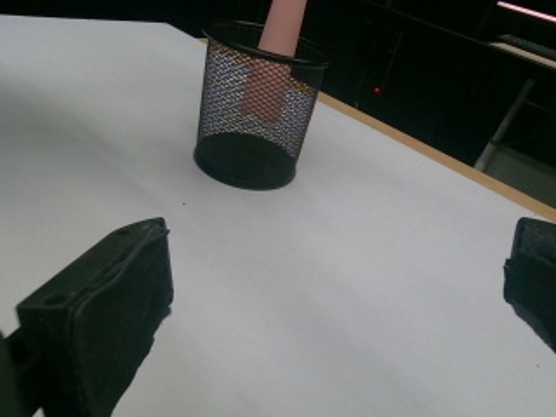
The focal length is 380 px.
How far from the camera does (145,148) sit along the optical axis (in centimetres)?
29.8

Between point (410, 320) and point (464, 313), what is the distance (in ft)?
0.137

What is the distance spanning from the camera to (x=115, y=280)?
0.221 ft

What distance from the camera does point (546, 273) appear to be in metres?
0.076

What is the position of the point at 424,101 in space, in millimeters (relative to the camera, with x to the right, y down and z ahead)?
(684, -497, 1704)

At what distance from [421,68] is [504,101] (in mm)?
407

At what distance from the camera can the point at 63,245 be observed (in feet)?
0.659

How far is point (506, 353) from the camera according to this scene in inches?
8.00

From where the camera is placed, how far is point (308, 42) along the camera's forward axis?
28.9 centimetres

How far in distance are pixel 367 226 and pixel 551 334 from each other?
0.205m

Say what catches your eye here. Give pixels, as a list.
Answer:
- mesh cup (258, 105)

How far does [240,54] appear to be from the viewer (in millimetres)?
231

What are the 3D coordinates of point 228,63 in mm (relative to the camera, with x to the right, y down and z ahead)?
(-30, -91, 239)

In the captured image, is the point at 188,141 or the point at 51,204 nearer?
the point at 51,204

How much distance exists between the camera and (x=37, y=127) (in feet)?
0.944

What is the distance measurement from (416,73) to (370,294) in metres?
1.741

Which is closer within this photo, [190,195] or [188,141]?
[190,195]
